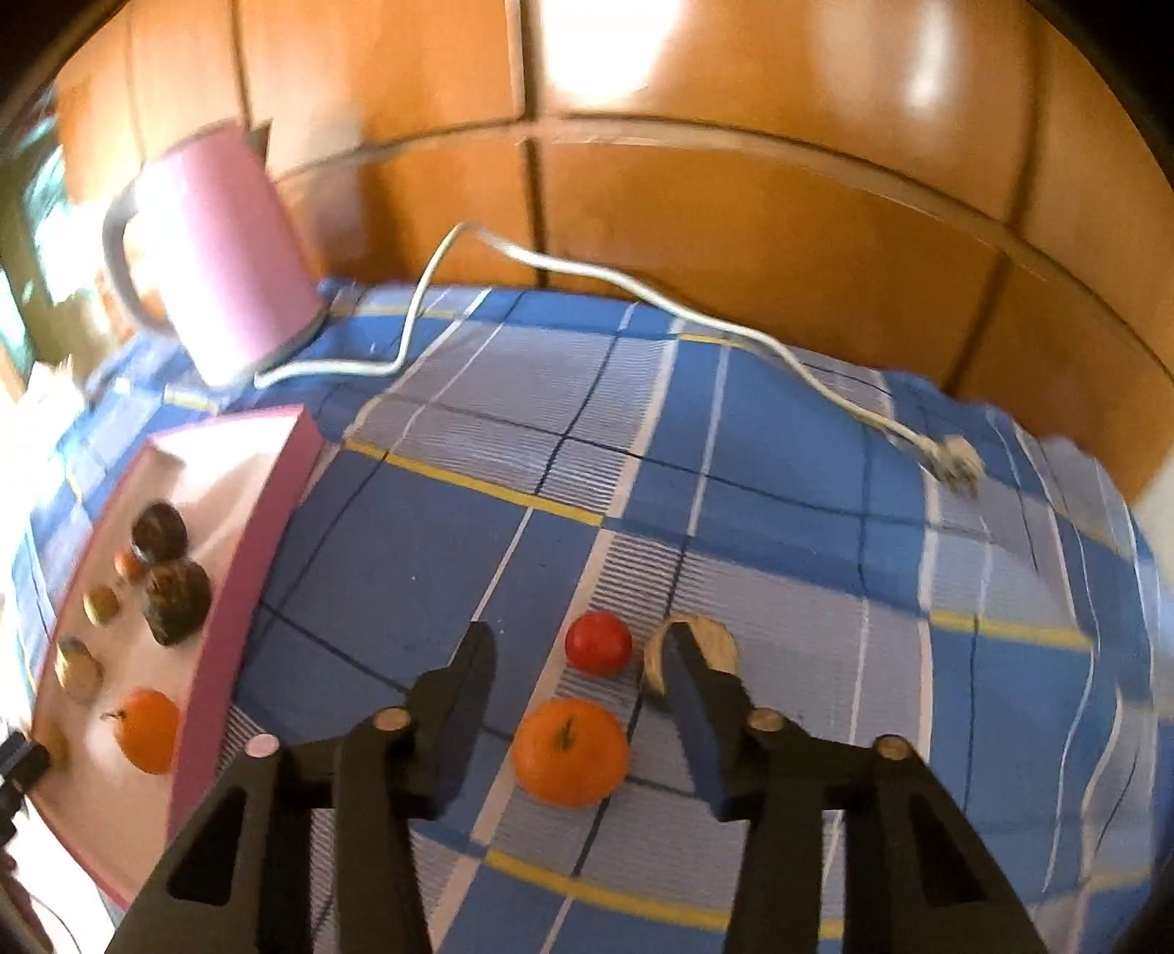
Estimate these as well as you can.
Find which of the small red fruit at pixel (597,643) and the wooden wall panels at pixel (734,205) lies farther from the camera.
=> the wooden wall panels
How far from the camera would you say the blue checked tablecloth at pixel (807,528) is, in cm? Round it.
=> 21 cm
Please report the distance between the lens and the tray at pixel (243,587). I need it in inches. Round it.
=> 6 in
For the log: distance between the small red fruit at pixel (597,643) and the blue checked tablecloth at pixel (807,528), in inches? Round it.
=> 5 in
